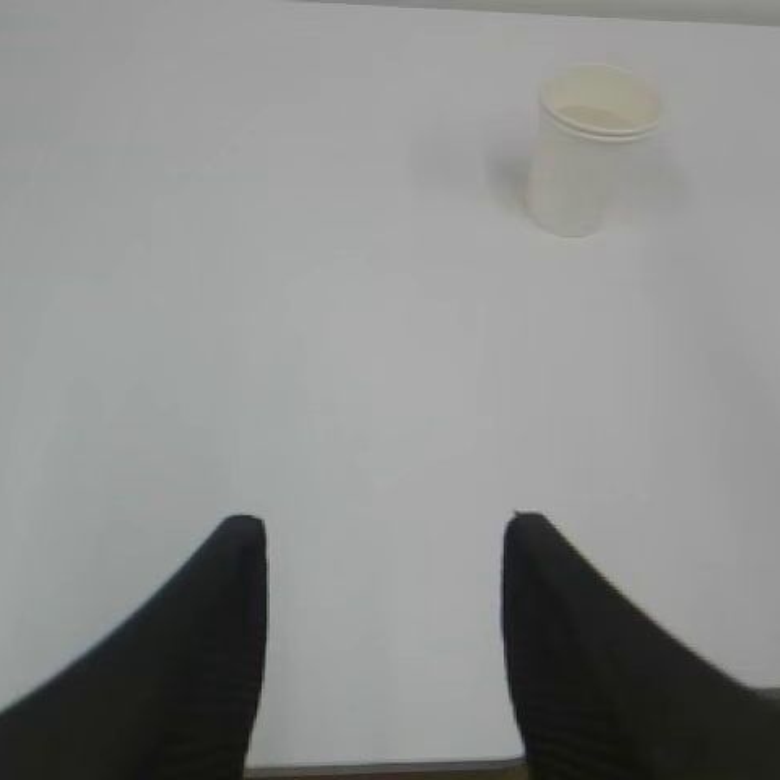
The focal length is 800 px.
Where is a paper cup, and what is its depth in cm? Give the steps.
Location: (597, 109)
Edges: (539, 124), (622, 170)
Size in the image = √((622 - 539)² + (170 - 124)²) = 95 px
True size ≈ 5.6 cm
Depth = focal length × true size / size in the image = 800 × 5.6 / 95 = 47.2 cm
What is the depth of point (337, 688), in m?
0.327
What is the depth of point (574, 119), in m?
0.502
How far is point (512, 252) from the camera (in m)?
0.509
